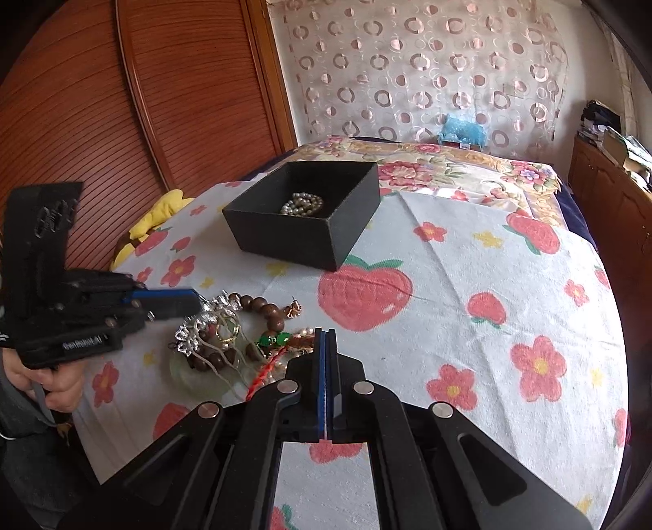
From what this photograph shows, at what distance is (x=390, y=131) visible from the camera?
1.799 meters

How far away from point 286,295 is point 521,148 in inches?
82.58

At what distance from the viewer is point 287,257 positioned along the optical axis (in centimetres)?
24.5

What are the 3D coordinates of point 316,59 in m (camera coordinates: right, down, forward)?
(-0.076, -1.818, 1.536)

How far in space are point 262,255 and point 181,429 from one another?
224 mm

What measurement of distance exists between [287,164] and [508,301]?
30.2 centimetres

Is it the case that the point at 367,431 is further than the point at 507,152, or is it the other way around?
the point at 507,152

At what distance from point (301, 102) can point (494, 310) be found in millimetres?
2388

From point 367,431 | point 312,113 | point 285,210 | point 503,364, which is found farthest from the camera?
point 312,113

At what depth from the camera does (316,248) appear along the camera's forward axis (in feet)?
0.710

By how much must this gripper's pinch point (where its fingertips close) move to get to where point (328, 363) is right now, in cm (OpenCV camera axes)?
(0.0, -0.1, -3.4)

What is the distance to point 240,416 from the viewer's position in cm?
7.1

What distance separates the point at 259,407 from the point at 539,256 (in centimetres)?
28.1

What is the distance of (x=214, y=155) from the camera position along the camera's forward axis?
962 millimetres

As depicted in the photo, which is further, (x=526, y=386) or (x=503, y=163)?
(x=503, y=163)

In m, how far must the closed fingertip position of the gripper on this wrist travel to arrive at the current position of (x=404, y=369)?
0.063

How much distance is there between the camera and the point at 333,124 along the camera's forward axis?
6.423ft

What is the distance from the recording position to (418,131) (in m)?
1.689

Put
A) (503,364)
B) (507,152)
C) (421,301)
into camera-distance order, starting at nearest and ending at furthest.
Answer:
(503,364) < (421,301) < (507,152)

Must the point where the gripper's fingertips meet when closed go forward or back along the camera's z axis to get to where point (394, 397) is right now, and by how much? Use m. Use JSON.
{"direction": "back", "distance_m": 0.055}

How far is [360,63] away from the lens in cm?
144.9

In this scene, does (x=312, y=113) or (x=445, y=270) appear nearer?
(x=445, y=270)

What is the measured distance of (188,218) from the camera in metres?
0.390

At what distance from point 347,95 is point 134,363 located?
2.232 m

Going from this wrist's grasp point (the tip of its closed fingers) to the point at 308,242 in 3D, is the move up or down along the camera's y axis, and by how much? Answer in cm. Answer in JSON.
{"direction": "up", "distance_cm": 6.4}

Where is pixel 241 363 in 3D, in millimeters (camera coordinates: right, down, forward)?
(-63, 66, 174)

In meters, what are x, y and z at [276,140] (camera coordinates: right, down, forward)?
(-0.281, -0.771, 1.281)
